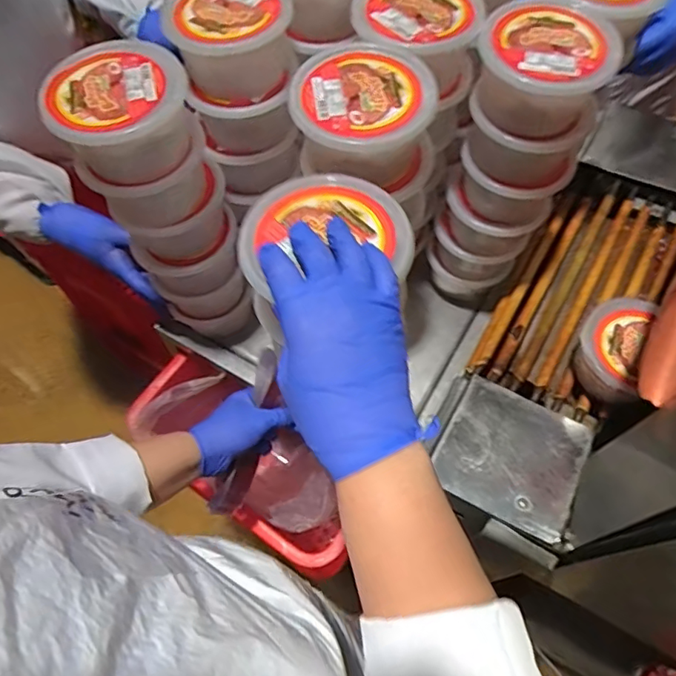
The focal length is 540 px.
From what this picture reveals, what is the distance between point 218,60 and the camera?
0.485m

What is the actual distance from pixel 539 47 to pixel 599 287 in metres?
0.353

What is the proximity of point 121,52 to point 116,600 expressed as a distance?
0.447 metres

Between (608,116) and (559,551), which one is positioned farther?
(608,116)

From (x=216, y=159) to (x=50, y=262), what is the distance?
48.0 cm

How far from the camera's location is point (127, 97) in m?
0.456

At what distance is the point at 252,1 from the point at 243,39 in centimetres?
6.6

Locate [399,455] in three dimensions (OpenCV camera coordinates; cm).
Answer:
(3.5, 6.5, 30.2)

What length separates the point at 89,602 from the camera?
19.2 cm

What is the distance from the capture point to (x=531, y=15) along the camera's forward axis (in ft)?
1.594

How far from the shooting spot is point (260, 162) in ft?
1.961

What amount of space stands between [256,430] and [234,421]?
1.02 inches

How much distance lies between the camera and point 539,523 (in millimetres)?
549

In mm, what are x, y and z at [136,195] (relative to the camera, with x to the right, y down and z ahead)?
(-181, -128, 485)

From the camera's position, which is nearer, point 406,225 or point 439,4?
point 406,225

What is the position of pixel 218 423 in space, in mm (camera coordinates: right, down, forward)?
(-130, 93, 589)

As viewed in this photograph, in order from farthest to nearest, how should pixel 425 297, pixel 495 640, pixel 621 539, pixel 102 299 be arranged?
pixel 102 299 > pixel 425 297 > pixel 621 539 > pixel 495 640

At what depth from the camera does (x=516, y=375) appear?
648mm

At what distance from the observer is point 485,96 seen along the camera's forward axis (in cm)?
50.5

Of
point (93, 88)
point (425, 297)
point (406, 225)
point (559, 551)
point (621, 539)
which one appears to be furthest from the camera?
point (425, 297)

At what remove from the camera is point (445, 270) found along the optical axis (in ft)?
2.401

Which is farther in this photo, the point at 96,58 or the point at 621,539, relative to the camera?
the point at 96,58

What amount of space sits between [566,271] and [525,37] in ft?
1.095
